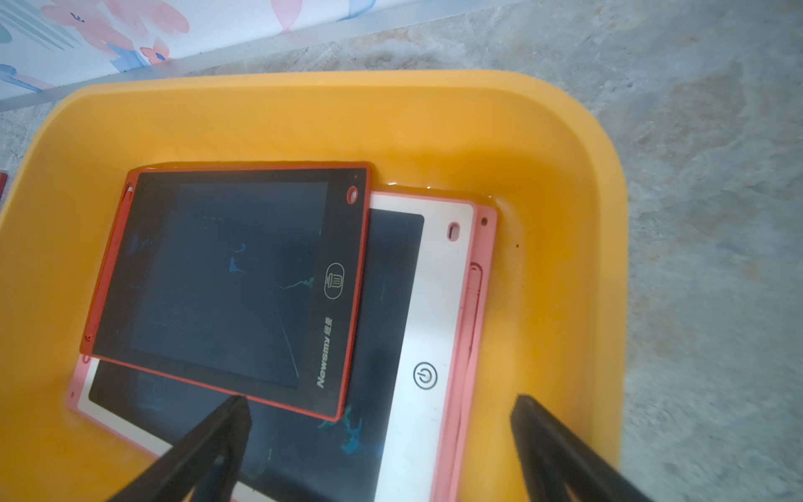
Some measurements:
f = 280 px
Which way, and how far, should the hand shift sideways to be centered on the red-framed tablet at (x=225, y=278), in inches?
4.2 in to the left
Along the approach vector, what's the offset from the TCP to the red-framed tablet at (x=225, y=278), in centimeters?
9.3 cm
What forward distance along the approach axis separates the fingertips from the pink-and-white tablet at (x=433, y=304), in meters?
0.060 m
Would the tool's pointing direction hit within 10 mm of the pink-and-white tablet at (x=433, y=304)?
no
